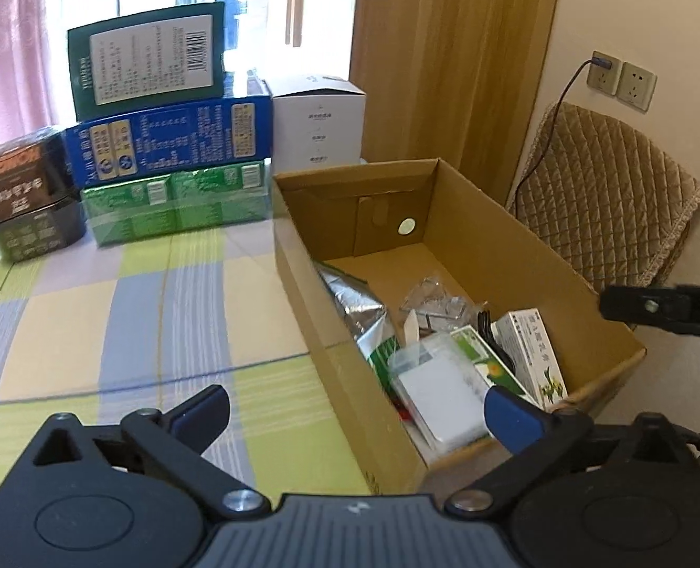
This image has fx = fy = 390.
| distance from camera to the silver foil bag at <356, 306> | 354 millimetres |
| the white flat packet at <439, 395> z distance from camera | 281 millimetres |
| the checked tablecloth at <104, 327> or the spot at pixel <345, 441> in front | the spot at pixel <345, 441> |
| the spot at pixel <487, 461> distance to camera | 194 millimetres |
